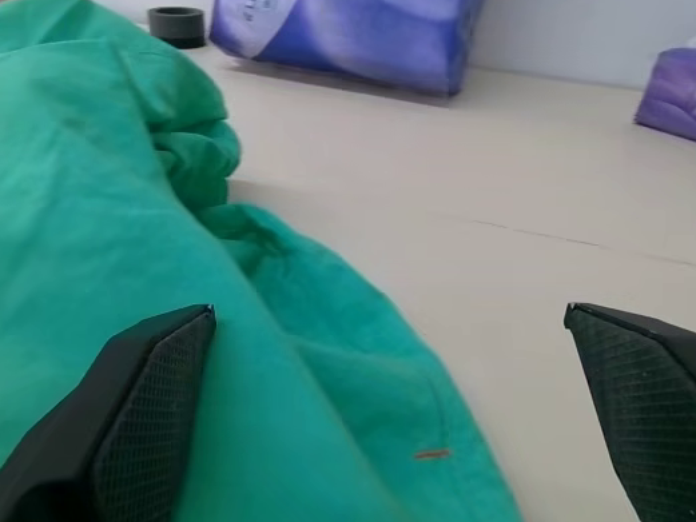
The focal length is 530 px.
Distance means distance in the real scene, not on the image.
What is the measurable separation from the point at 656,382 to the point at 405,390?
68mm

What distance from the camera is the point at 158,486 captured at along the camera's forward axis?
72 mm

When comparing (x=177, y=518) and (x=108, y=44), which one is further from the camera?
(x=108, y=44)

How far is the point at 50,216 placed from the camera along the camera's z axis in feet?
0.38

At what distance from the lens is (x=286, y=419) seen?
0.316 ft

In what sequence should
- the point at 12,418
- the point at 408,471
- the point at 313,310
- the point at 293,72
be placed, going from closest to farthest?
1. the point at 12,418
2. the point at 408,471
3. the point at 313,310
4. the point at 293,72

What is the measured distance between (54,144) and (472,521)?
5.32 inches

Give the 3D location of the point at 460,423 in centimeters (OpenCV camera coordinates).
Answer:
(2.8, 4.1, 13.3)

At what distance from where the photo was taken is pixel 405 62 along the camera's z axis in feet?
1.50

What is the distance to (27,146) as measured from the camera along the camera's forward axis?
131 millimetres

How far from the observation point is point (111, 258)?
11.2 cm

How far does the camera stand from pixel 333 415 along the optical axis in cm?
10.2

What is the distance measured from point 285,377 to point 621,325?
2.39 inches

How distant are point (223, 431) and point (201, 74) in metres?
0.19

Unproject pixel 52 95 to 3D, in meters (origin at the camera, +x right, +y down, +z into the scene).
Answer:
(-0.085, -0.048, 0.149)

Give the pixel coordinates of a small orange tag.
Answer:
(429, 454)

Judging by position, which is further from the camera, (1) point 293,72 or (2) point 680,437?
(1) point 293,72

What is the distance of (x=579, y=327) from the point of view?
102 millimetres
